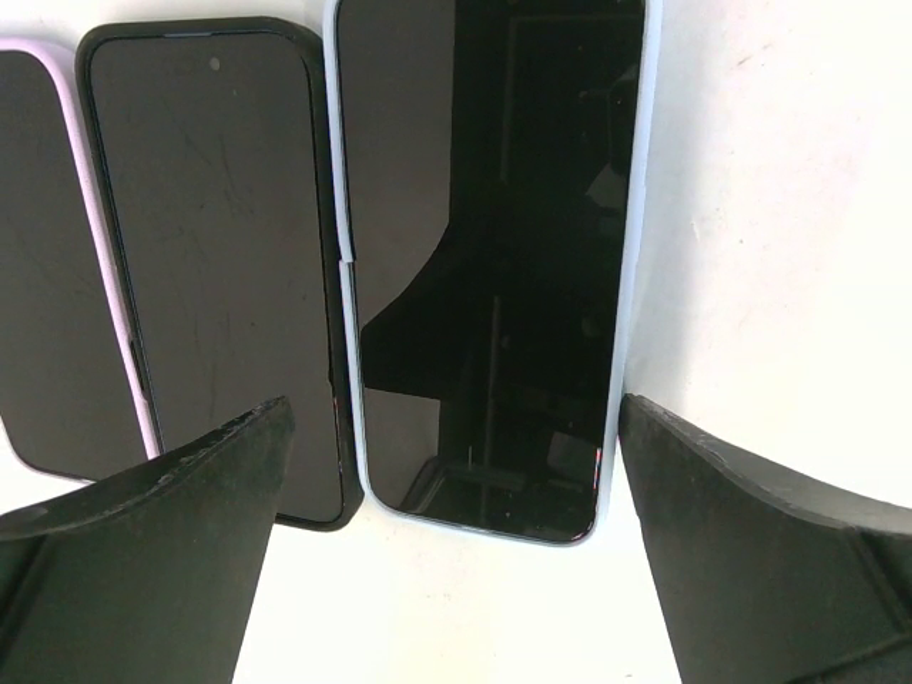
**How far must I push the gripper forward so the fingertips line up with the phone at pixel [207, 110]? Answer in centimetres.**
6.0 centimetres

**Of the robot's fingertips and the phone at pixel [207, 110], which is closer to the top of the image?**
the phone at pixel [207, 110]

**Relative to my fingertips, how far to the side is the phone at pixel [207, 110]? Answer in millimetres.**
left 65 millimetres

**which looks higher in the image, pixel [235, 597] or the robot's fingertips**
the robot's fingertips

